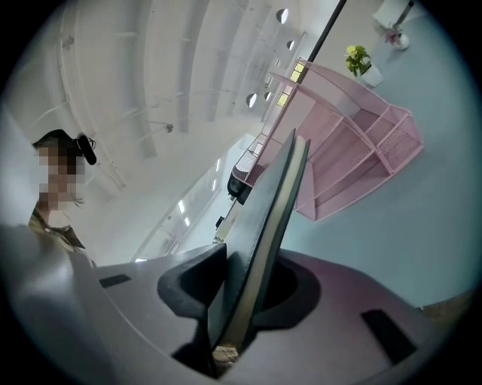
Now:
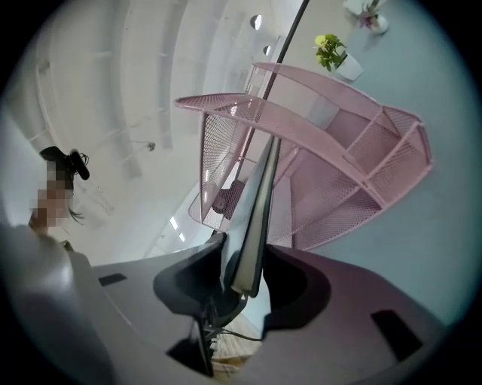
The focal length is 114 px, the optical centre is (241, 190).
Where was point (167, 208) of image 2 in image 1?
[177, 190]
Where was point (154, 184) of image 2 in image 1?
[167, 166]
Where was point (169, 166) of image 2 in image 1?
[183, 150]
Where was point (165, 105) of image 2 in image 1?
[184, 90]
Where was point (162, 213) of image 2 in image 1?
[171, 195]
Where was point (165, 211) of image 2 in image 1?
[175, 193]
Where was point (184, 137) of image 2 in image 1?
[201, 123]
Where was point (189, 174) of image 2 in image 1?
[202, 159]
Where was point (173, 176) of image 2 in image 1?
[186, 160]
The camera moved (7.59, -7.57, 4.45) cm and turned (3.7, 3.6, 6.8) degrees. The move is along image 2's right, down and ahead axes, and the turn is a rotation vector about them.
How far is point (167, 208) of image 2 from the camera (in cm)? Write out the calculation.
Match in image 1: (177, 190)
Lens distortion: too large to triangulate
Depth ≈ 240.0 cm
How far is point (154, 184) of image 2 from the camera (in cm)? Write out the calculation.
Match in image 1: (167, 166)
Lens distortion: too large to triangulate
Depth ≈ 247.2 cm
